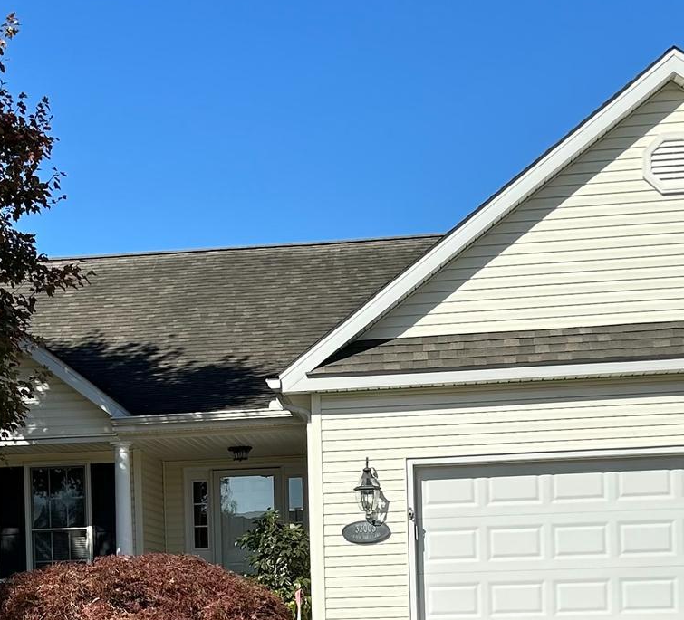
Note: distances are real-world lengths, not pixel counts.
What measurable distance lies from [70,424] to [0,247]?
335 centimetres

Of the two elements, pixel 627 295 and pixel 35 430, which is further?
pixel 35 430

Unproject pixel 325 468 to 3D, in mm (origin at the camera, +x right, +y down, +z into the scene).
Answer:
(-171, 1603, 16067)

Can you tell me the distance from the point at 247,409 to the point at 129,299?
16.1 feet

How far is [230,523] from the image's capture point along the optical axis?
70.3 feet

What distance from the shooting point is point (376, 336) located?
16340 mm

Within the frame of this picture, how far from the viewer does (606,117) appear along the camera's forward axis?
16212 millimetres

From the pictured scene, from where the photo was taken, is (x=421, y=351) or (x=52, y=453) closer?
(x=421, y=351)

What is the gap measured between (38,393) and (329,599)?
519cm

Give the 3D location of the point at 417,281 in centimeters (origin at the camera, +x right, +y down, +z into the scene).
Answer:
(76, -30, 1631)

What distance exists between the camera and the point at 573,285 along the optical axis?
16385 mm

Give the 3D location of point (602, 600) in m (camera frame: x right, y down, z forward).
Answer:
(2.52, 2.83, 15.81)

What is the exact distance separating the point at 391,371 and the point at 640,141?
3.44 meters

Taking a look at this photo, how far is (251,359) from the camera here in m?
20.4

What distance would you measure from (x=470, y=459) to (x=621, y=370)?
170 centimetres

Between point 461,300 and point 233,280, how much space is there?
7.32 metres

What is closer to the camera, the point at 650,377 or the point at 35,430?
the point at 650,377

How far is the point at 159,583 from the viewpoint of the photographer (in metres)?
14.0

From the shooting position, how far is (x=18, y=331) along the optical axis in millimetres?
17349

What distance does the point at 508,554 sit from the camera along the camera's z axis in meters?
15.9

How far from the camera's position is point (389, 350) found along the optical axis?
1620cm
